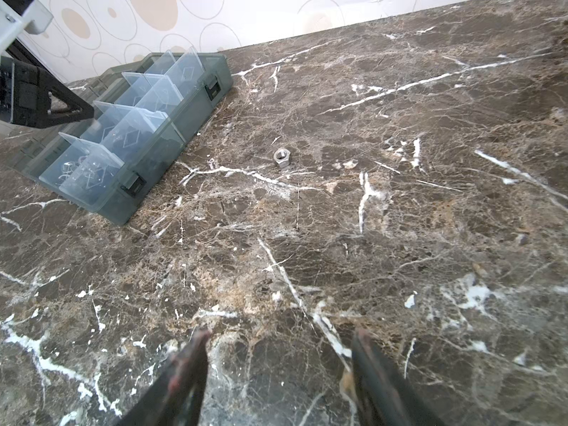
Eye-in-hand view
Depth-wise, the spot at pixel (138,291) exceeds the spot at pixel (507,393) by 10.1 cm.
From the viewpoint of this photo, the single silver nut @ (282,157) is 31.0 cm away.
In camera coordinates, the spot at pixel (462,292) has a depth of 19.3 cm.
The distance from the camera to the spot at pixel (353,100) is 33.2 cm.
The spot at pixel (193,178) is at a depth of 33.1 cm.
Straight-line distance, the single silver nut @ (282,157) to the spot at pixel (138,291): 22.3 cm.
